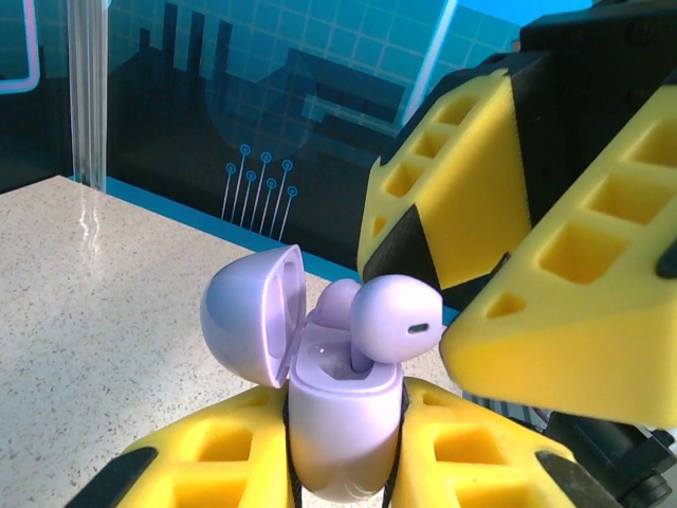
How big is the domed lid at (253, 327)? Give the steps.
Actual size ≈ 2.5 cm
Edges: (253, 254), (253, 381)
Apparent size = 381 − 254 = 127 px
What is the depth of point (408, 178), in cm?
11.0
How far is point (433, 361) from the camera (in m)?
0.550
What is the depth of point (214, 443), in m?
0.071
